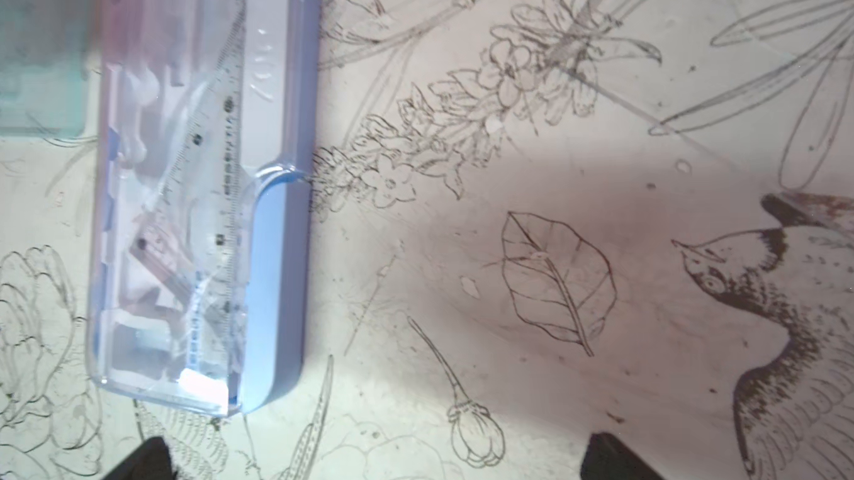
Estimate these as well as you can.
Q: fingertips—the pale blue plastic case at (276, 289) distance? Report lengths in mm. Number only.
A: 82
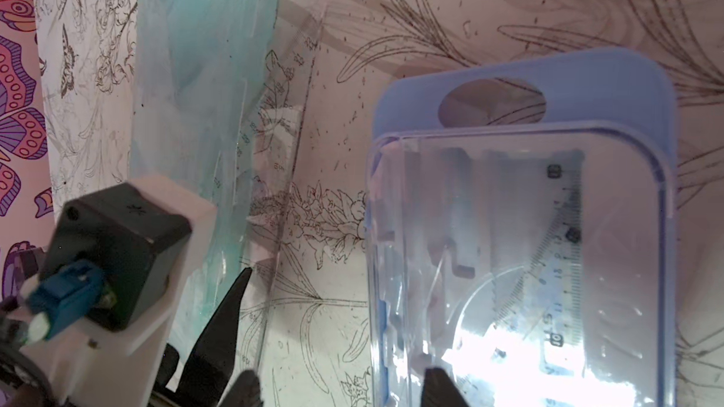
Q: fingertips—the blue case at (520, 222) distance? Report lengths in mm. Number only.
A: 80
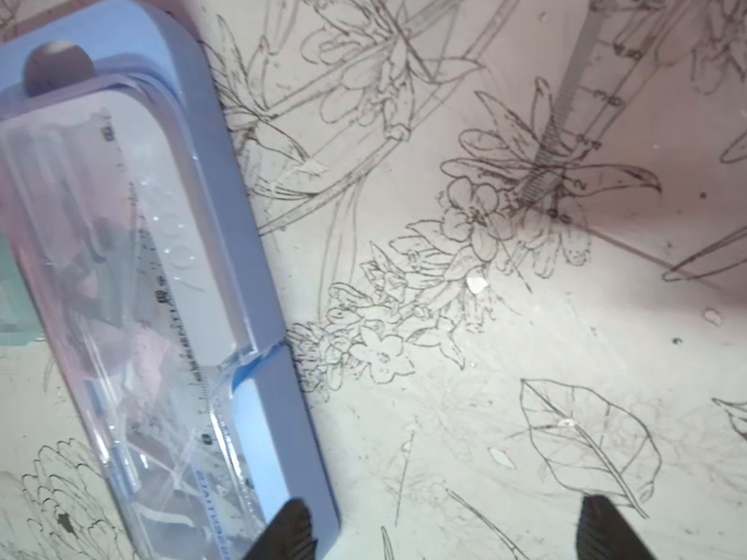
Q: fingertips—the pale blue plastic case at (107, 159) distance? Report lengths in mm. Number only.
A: 143
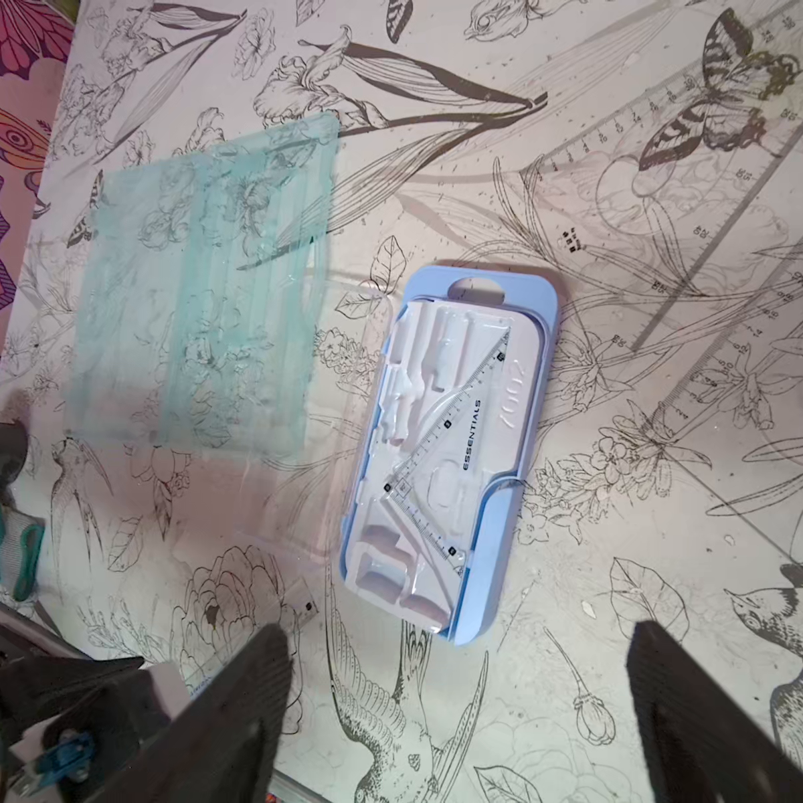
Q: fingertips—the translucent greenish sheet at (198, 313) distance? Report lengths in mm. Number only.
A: 401
